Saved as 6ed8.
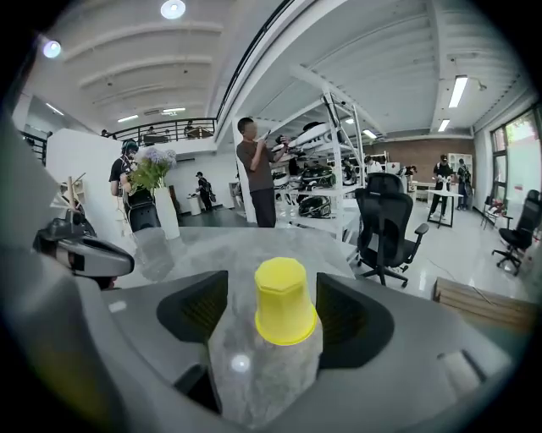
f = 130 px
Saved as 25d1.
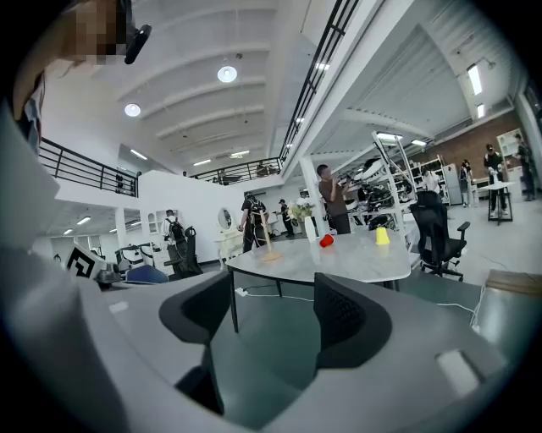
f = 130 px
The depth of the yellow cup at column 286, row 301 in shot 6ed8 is 9.2cm.
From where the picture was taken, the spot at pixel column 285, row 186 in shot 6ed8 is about 174.6cm away.
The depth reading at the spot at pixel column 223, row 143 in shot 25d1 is 695.4cm.
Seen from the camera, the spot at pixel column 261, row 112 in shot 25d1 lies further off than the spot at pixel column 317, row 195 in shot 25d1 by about 227.8cm.
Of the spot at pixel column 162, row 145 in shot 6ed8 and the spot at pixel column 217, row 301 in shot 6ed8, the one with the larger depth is the spot at pixel column 162, row 145 in shot 6ed8.
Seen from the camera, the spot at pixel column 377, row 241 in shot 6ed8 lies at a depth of 93.5cm.
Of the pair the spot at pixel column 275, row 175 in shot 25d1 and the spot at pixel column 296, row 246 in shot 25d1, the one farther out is the spot at pixel column 275, row 175 in shot 25d1.
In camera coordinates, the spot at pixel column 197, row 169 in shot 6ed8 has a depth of 473.5cm.
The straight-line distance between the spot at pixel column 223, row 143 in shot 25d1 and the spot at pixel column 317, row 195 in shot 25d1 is 675.2cm.
